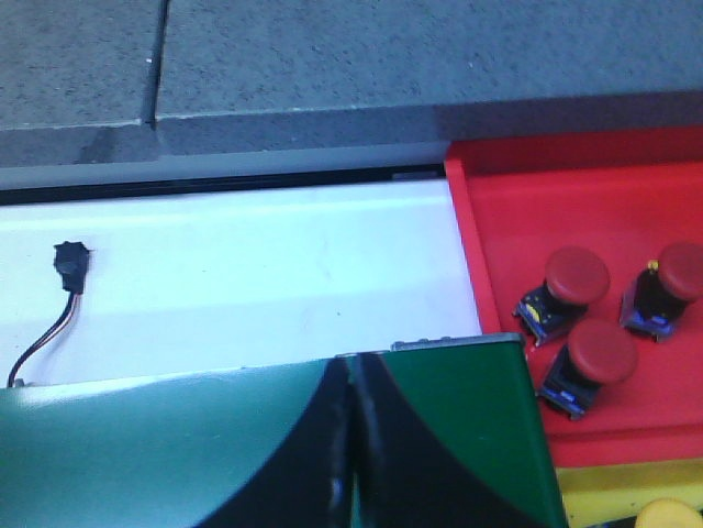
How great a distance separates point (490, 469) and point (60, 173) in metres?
0.377

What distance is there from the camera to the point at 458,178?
1.393 feet

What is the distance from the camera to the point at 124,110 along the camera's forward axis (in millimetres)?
370

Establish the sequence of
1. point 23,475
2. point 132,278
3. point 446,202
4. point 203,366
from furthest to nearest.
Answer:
point 446,202
point 132,278
point 203,366
point 23,475

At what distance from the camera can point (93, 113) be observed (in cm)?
36.8

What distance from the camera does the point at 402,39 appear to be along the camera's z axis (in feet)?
1.345

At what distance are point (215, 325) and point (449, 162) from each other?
0.725 feet

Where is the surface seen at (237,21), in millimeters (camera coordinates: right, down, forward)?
(-85, -177, 420)

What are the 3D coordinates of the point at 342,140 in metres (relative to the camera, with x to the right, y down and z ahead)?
(-0.004, -0.082, 0.399)

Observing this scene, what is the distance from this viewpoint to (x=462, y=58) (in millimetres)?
399

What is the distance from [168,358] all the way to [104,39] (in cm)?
24.1

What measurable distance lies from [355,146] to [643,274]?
21.9 cm

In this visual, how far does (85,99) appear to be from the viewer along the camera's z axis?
0.375 meters

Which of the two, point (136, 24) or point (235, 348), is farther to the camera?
point (136, 24)

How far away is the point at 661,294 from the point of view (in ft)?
1.128

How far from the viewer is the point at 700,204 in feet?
1.449

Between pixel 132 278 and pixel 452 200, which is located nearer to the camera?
pixel 132 278

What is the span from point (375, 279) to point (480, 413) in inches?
5.73

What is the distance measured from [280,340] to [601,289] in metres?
0.213

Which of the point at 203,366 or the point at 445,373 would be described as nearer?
the point at 445,373

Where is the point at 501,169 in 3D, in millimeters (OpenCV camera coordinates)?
(128, -68, 454)

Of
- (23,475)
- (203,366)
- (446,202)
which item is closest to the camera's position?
(23,475)

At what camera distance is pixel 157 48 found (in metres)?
0.407
